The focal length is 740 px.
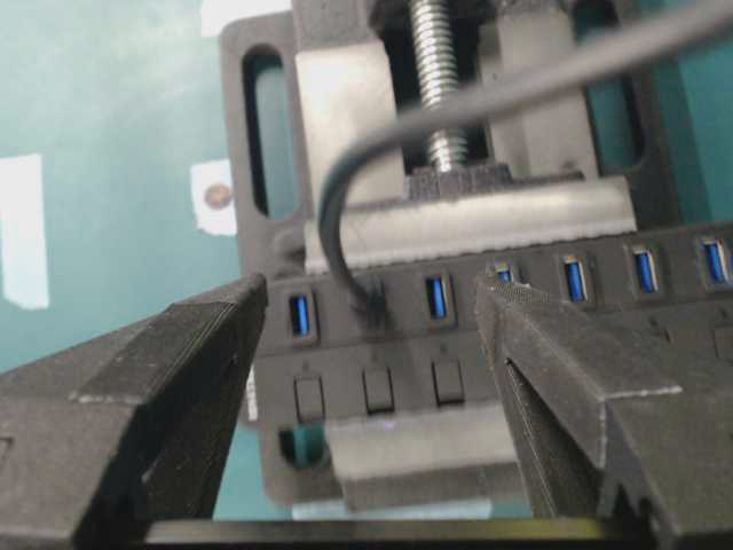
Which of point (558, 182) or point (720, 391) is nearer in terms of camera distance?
point (720, 391)

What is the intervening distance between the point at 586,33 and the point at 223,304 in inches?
8.52

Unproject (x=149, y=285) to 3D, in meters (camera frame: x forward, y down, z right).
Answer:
(0.285, 0.001, -0.081)

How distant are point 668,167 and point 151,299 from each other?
19.8 centimetres

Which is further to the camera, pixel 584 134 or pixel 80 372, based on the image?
pixel 584 134

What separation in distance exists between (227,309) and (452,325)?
103 mm

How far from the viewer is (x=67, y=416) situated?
84 millimetres

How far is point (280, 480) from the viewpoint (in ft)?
0.867

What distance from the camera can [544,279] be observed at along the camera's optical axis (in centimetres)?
22.2

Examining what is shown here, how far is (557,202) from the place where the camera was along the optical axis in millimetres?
225

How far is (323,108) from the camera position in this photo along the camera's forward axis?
0.261 m

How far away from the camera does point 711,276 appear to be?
0.718ft

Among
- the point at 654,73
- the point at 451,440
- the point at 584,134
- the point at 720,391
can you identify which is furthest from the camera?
the point at 654,73

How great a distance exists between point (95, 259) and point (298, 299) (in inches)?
4.15

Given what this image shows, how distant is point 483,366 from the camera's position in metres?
0.219

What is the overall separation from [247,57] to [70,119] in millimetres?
76

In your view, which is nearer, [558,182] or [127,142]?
[558,182]

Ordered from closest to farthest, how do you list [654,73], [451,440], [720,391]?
[720,391] < [451,440] < [654,73]

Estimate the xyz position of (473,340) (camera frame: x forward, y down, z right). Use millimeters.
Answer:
(220, 17, 33)

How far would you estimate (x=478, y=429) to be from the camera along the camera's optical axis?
0.217 metres

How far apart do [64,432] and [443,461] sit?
0.150 meters

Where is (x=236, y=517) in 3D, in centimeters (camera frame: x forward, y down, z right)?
(27.3, 8.5, -4.6)

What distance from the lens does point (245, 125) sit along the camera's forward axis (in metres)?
0.282
